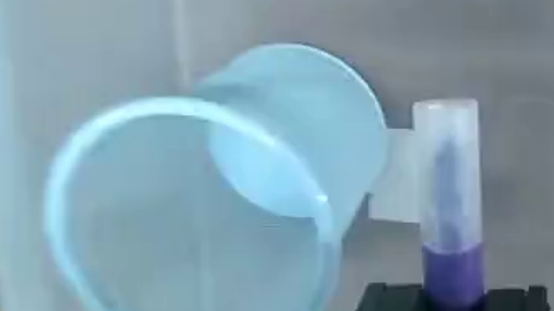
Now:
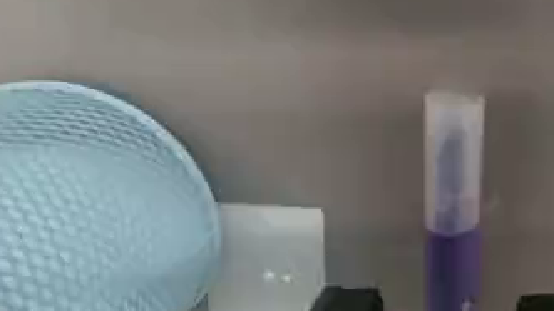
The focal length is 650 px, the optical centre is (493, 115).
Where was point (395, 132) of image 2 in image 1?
[502, 90]
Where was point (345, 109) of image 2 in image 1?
[473, 73]
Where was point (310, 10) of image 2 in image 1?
[459, 11]
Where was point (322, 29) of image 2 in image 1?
[465, 22]
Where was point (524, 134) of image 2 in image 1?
out of view
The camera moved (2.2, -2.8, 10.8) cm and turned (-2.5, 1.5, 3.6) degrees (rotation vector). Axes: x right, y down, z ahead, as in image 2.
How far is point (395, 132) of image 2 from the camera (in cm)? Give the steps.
In image 1: (502, 90)
Lens distortion: small
Without the rotation = (502, 90) rotated by (2.5, -1.5, -3.6) degrees = (483, 62)
Disparity in x = 483 - 395 = 88 px
Pixels from centre = 483 - 493 = -10 px
Depth = (focal length × move right - pixels from centre × move ahead) / disparity = (650 × 2.2 - (-10) × 10.8) / 88 = (1430 - (-108)) / 88 = 1538 / 88 = 17.5 cm
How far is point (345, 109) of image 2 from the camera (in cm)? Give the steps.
In image 1: (473, 73)
Lens distortion: small
Without the rotation = (473, 73) rotated by (2.5, -1.5, -3.6) degrees = (452, 46)
Disparity in x = 452 - 345 = 107 px
Pixels from centre = 452 - 493 = -41 px
Depth = (focal length × move right - pixels from centre × move ahead) / disparity = (650 × 2.2 - (-41) × 10.8) / 107 = (1430 - (-442.8)) / 107 = 1872.8 / 107 = 17.5 cm
